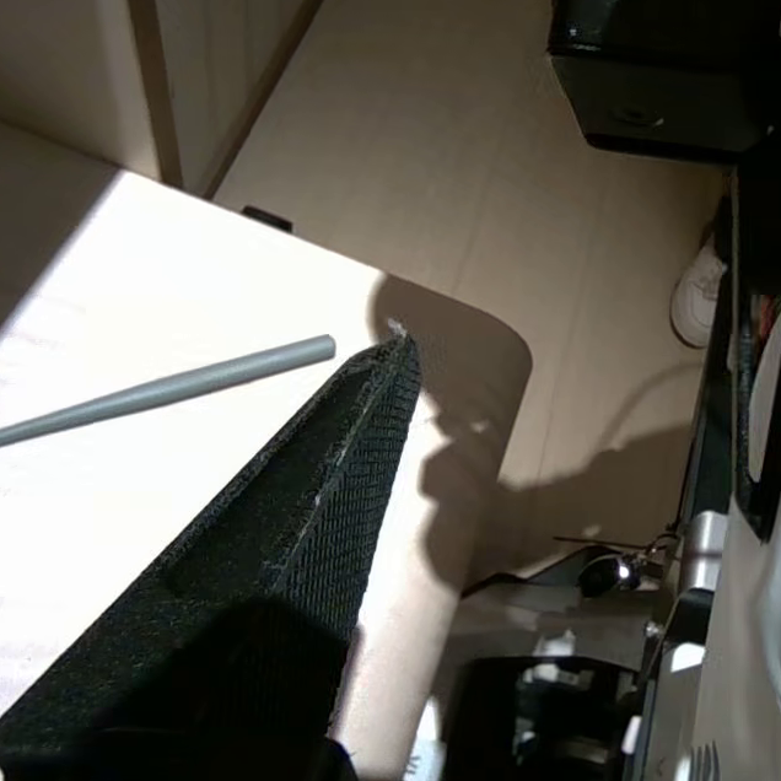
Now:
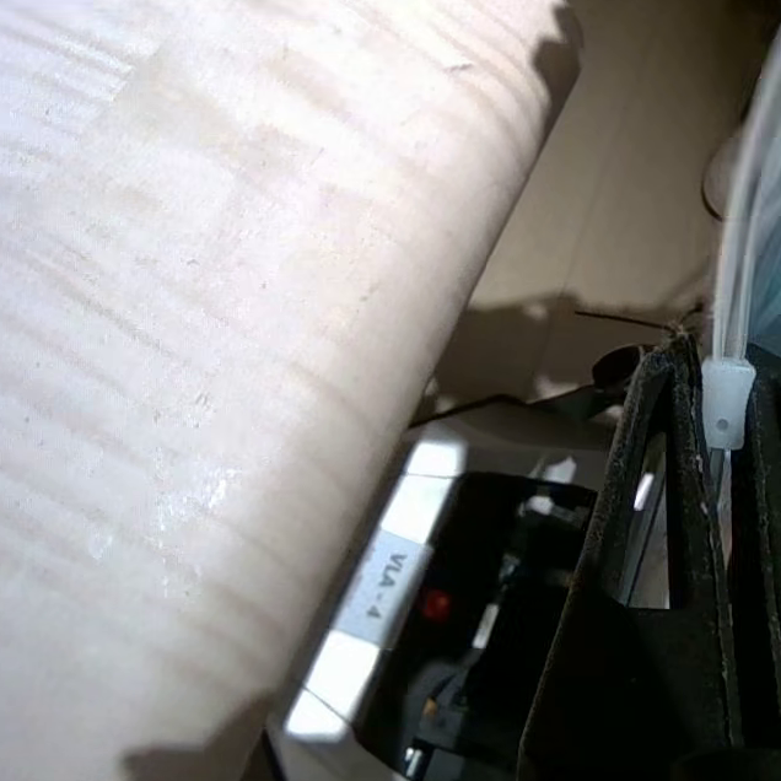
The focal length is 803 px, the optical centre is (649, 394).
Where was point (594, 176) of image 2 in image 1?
[566, 323]
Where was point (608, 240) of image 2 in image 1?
[586, 383]
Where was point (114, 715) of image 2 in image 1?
out of view
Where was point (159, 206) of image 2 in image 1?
hidden
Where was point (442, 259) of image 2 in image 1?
[422, 611]
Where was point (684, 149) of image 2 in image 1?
[649, 282]
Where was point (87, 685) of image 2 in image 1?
out of view
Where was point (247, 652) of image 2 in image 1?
out of view
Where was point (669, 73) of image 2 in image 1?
[627, 210]
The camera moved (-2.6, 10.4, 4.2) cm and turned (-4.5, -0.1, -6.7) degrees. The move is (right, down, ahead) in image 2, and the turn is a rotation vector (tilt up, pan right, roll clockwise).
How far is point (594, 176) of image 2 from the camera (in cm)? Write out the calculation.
Same point in image 1: (566, 323)
Lens distortion: small
Corrected for the turn = (566, 323) rotated by (4.5, 0.1, 6.7) degrees = (579, 250)
Disparity in y = 250 − 176 = 74 px
Pixels from centre = 250 − 394 = -144 px
Depth = (focal length × move down − pixels from centre × move ahead) ÷ disparity = (803 × 10.4 − (-144) × 4.2) ÷ 74 = (8351.2 − (-604.8)) ÷ 74 = 8956 ÷ 74 = 121.0 cm
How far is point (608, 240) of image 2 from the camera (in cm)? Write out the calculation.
Same point in image 1: (586, 383)
Lens distortion: small
Corrected for the turn = (586, 383) rotated by (4.5, 0.1, 6.7) degrees = (593, 313)
Disparity in y = 313 − 240 = 73 px
Pixels from centre = 313 − 394 = -81 px
Depth = (focal length × move down − pixels from centre × move ahead) ÷ disparity = (803 × 10.4 − (-81) × 4.2) ÷ 73 = (8351.2 − (-340.2)) ÷ 73 = 8691.4 ÷ 73 = 119.1 cm
